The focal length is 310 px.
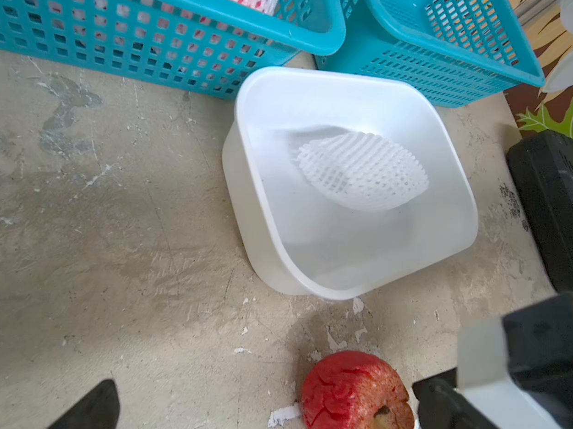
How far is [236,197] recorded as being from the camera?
226mm

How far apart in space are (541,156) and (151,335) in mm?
607

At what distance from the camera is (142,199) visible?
21.3cm

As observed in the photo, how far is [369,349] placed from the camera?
0.903 feet

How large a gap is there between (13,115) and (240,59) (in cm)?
15.0

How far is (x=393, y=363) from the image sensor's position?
0.936 ft

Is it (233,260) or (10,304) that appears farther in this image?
(233,260)

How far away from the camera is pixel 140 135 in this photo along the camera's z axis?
0.746ft

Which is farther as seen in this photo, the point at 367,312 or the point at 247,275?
the point at 367,312

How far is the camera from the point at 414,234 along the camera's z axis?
0.351 metres

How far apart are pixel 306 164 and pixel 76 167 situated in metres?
0.185

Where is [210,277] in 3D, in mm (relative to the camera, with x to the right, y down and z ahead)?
(-56, 44, 221)

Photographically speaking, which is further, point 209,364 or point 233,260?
point 233,260

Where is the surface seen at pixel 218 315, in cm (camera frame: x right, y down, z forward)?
(-4.9, 6.7, 21.6)

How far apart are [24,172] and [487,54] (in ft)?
1.929

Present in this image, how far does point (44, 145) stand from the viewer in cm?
19.2

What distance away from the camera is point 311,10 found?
0.762 feet

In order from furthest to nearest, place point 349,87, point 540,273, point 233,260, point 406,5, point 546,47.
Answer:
1. point 546,47
2. point 406,5
3. point 540,273
4. point 349,87
5. point 233,260

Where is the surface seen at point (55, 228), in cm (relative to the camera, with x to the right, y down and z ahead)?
(-14.1, 0.8, 18.1)

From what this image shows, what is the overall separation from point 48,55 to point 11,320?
159 mm

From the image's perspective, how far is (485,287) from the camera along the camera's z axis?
402 millimetres

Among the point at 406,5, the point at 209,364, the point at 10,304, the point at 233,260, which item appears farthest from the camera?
the point at 406,5

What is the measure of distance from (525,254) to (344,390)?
445 mm
